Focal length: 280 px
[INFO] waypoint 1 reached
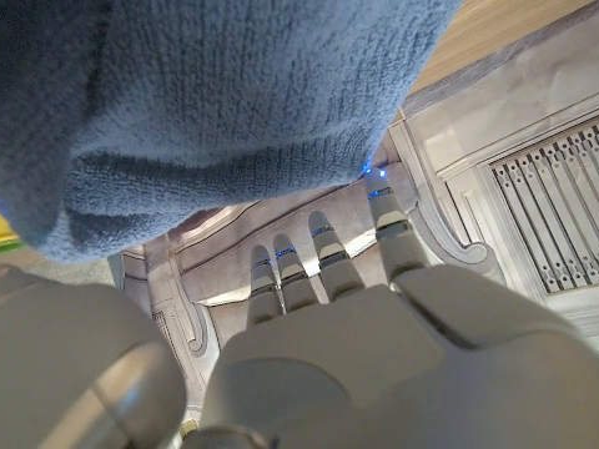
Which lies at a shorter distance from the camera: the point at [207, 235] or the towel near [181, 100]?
The closer one is the towel near [181, 100].
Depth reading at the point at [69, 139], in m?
0.086 m, roughly.
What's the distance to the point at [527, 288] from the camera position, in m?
I'd estimate 0.431 m.
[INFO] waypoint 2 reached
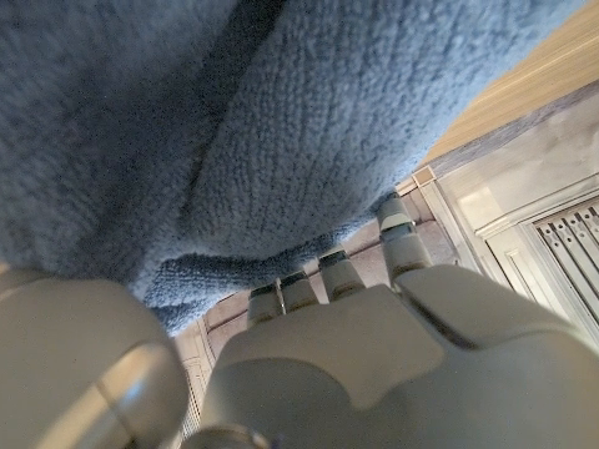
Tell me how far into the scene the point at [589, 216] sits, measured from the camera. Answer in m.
0.399 m from the camera.
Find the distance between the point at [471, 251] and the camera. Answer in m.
Estimated at 0.449 m.
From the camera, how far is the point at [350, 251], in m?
0.516 m, roughly.
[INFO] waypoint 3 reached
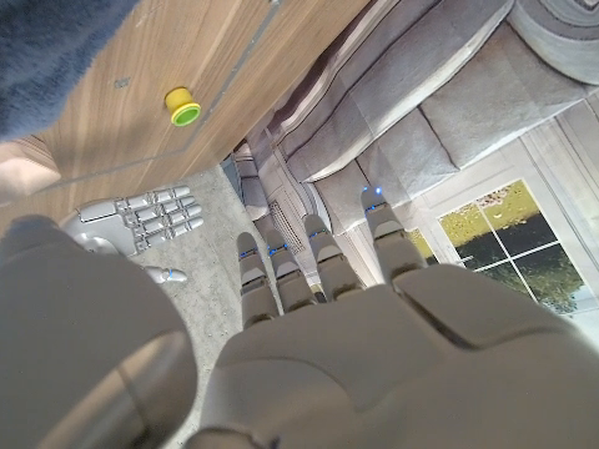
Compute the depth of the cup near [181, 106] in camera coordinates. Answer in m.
Its depth is about 0.447 m.
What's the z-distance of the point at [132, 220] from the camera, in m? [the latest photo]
Depth: 0.389 m.
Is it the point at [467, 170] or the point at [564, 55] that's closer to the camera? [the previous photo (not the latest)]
The point at [564, 55], by the look of it.
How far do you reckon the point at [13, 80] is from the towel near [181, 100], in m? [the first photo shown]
Roughly 0.046 m.
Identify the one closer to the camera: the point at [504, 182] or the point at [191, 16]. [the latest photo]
The point at [191, 16] is in front.
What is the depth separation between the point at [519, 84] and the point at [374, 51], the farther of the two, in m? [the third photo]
0.081 m farther.
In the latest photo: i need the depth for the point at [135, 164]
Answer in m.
Estimated at 0.579 m.
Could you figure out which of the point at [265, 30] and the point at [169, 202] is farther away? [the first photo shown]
The more distant is the point at [169, 202].
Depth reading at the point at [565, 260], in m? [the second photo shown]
It's about 0.407 m away.
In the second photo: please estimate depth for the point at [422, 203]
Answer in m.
The camera is 0.476 m from the point at [422, 203].
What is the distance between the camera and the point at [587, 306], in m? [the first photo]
Approximately 0.407 m.
